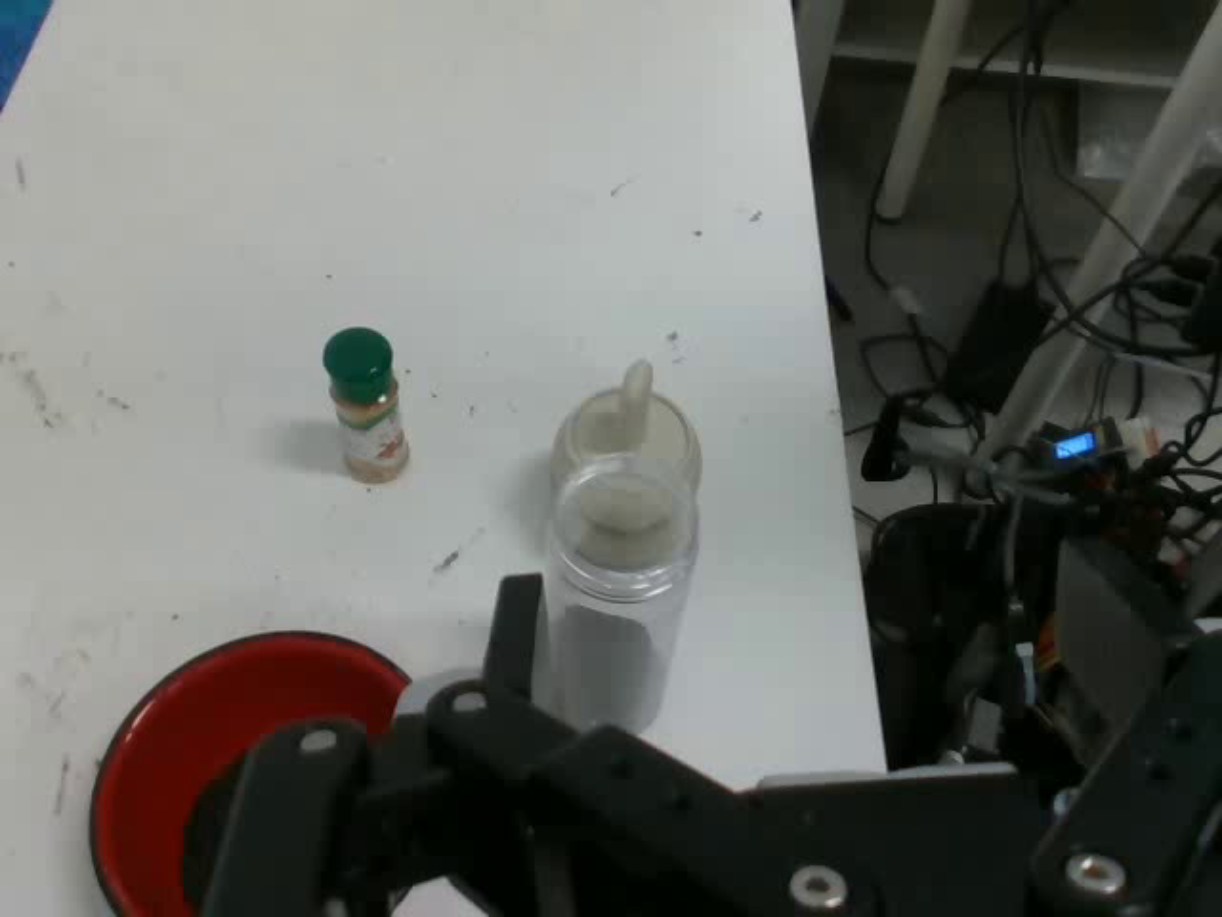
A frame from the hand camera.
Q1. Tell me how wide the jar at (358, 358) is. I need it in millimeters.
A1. 32 mm.

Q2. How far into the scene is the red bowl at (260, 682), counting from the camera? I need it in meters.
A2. 0.567 m.

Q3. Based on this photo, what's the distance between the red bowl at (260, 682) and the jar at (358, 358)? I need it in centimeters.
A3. 17.2 cm.

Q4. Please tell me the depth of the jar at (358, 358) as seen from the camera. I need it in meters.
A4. 0.608 m.

